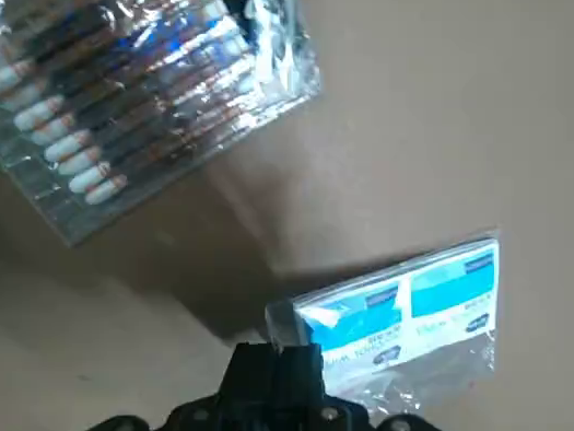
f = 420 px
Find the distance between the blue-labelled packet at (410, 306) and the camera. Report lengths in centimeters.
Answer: 19.2cm
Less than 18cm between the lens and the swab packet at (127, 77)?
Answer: yes
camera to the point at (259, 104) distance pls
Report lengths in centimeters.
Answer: 15.1cm
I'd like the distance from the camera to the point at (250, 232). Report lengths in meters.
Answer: 0.169m
